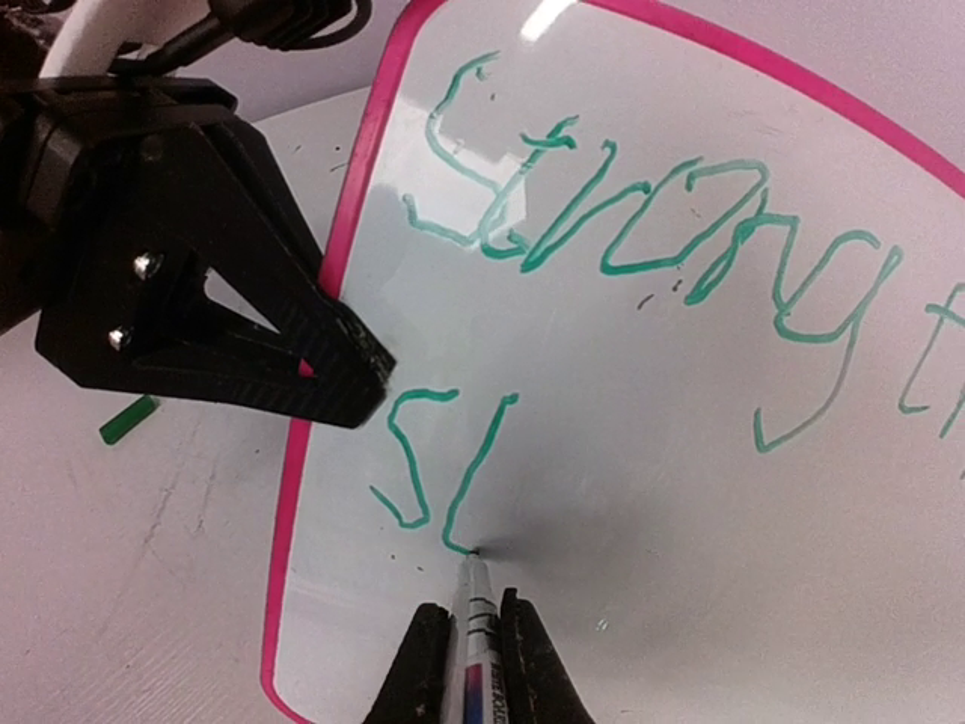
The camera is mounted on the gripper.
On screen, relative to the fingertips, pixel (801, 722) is lower.
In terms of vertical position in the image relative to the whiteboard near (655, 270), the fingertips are further down.
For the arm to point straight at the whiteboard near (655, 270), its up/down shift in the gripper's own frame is 6cm up.
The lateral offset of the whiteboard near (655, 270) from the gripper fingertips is 4cm to the right.
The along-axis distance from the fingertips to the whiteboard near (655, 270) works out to 4cm.
